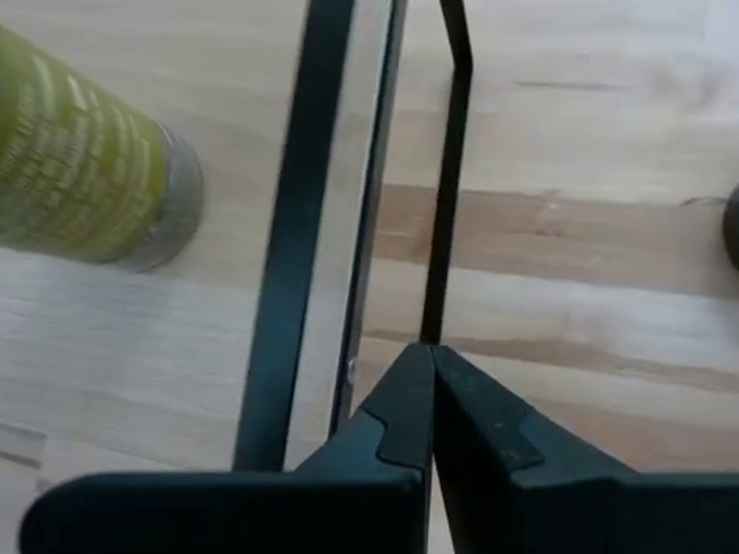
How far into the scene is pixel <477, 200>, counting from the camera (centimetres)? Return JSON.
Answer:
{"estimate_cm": 27.5}
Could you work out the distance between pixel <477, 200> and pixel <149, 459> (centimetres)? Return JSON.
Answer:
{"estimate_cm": 20.2}
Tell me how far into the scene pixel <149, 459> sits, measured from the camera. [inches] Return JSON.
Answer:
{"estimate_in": 5.6}
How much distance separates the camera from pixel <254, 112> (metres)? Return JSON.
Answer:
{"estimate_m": 0.147}
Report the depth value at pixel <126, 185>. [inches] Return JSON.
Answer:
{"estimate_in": 4.6}
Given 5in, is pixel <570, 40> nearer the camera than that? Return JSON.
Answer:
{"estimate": false}
